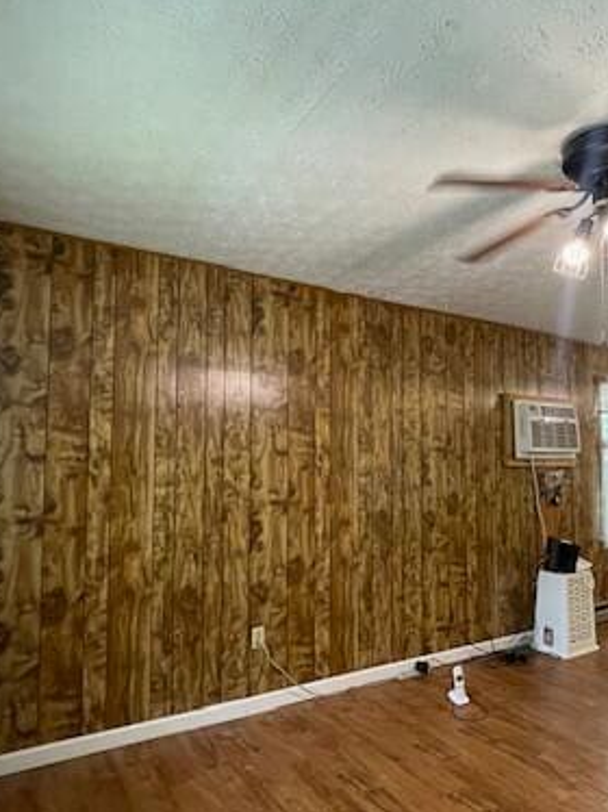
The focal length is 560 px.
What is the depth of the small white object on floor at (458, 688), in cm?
303.5
